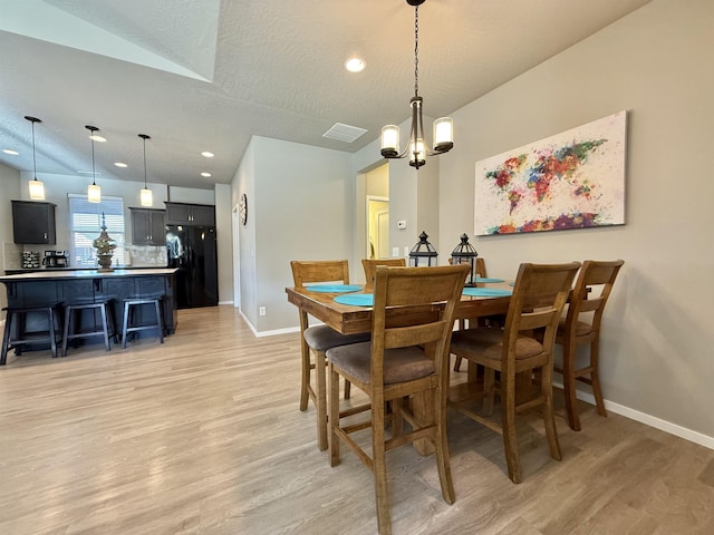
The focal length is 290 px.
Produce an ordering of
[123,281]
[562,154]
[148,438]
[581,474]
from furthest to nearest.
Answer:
[123,281] → [562,154] → [148,438] → [581,474]

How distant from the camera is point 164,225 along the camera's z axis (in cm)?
610

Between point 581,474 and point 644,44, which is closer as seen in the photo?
point 581,474

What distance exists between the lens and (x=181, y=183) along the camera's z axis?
613 centimetres

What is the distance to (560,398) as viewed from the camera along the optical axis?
7.12ft

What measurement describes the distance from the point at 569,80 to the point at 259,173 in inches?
130

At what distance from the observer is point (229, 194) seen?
638 centimetres

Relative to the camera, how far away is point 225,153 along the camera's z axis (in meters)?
4.35

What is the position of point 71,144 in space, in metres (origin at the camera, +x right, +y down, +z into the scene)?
(-3.93, -1.70, 3.95)

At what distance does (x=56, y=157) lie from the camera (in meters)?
4.53

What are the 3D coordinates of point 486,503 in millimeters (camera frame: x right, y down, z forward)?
(563, 1021, 1241)

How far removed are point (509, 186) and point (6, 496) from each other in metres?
3.63

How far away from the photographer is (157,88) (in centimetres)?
262

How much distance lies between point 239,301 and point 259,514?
5109mm

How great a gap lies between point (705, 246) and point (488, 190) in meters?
1.46

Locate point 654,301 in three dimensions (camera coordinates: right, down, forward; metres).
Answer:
(1.85, 0.21, 1.79)

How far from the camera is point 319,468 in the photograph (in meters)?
1.46

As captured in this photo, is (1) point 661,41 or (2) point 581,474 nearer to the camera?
(2) point 581,474

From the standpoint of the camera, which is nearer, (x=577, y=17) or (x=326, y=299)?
(x=326, y=299)

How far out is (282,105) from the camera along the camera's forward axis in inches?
116

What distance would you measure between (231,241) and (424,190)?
4848 mm

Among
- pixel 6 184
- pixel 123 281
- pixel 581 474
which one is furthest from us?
pixel 6 184

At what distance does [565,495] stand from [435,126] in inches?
79.4
